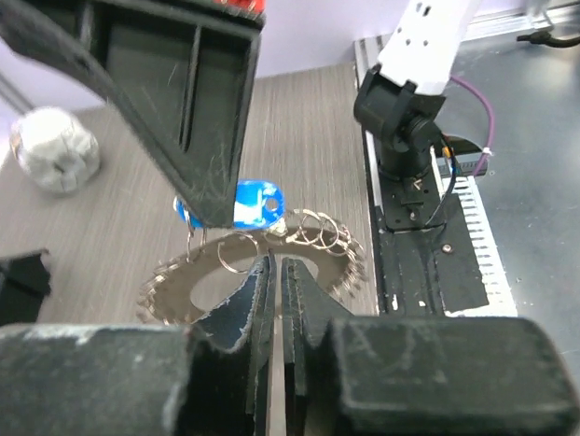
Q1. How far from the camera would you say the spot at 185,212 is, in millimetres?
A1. Around 155 mm.

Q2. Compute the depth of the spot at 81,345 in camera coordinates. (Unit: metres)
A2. Around 0.03 m.

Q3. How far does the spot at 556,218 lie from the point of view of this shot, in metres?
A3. Around 0.41 m.

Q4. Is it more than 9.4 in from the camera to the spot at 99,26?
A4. Nope.

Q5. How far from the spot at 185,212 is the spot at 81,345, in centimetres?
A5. Around 13 cm.

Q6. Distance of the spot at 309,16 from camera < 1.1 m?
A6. Yep.

